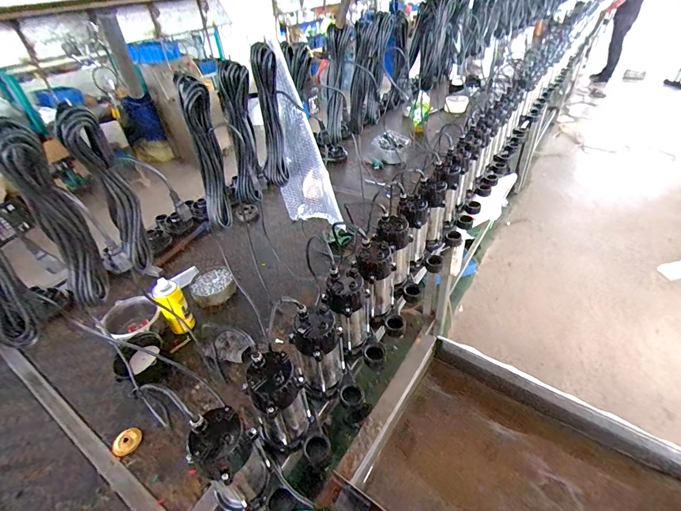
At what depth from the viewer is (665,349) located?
1717mm

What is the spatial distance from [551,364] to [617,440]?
3.463 ft

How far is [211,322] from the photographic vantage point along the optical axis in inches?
42.01

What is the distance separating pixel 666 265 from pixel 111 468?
2819 millimetres

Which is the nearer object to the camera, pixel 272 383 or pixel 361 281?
pixel 272 383

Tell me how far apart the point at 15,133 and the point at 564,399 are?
1.138m

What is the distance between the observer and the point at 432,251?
1199mm

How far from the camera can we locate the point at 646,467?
69.9 cm

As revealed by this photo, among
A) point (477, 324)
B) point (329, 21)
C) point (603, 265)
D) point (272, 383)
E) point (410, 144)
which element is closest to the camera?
point (272, 383)

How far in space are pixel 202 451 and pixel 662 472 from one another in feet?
2.885

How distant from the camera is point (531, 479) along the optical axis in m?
0.733

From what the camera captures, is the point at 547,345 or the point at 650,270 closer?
the point at 547,345

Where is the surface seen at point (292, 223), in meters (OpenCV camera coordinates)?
(-0.193, -0.130, 1.391)

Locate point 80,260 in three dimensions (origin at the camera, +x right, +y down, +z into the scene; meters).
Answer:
(-0.474, 0.010, 0.627)

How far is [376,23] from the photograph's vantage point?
3.734ft

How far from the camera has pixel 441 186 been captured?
3.551 feet

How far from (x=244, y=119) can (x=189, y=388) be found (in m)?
0.686

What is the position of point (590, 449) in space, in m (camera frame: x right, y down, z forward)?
(0.546, 0.422, 0.750)

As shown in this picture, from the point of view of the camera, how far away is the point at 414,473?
0.846 m

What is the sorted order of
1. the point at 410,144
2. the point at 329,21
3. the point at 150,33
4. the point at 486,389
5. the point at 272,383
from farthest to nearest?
the point at 410,144, the point at 329,21, the point at 486,389, the point at 150,33, the point at 272,383

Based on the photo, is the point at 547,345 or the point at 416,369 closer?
the point at 416,369

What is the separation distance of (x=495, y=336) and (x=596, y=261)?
38.85 inches

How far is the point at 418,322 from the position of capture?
177.0cm
